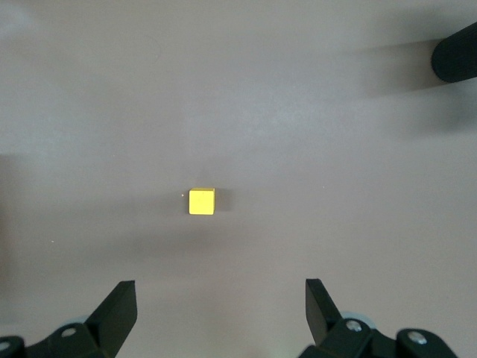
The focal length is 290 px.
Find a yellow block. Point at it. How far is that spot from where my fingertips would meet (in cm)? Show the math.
Where the fingertips would meet: at (221, 285), depth ≈ 16.4 cm
Yellow block: at (201, 198), depth ≈ 59.0 cm
Ahead = object depth − fingertip depth = 59.0 − 16.4 = 42.6 cm
Right of the fingertips ≈ -6.8 cm
Down from the fingertips ≈ -2.3 cm
Distance = √(ahead² + right² + down²) = √(42.6² + (-6.8)² + (-2.3)²) = 43.2 cm
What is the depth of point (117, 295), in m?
0.130
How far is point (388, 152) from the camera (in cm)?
63.1
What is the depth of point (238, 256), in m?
0.660
